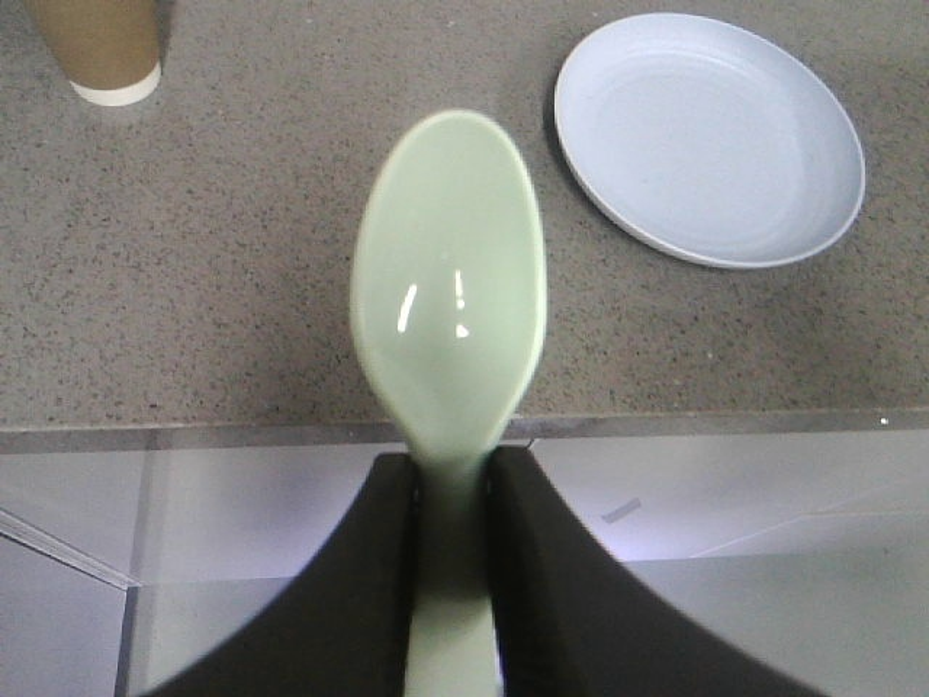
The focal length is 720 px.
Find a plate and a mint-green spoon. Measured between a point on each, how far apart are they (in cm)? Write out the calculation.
Plate: at (704, 138), depth: about 52.1 cm
Mint-green spoon: at (450, 257), depth: about 12.7 cm
Difference in the image plane: about 22.0 cm
Depth difference = 52.1 - 12.7 = 39.4 cm
Total distance = sqrt(difference in the image plane^2 + depth difference^2) = sqrt(22.0^2 + 39.4^2) = 45.1 cm
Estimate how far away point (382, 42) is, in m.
0.534
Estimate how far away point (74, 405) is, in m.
0.380
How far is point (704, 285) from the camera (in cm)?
47.1
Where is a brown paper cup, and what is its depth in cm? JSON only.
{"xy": [102, 42], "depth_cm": 43.0}
